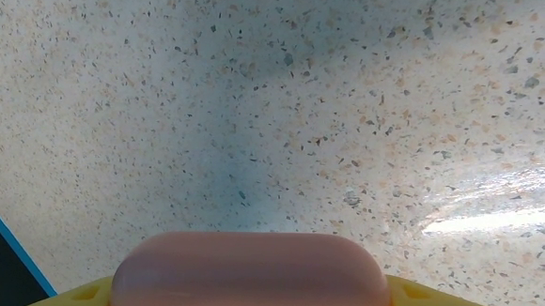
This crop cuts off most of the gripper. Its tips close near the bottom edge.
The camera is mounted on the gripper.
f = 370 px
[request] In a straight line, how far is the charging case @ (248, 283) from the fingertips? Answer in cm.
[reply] 2.3 cm
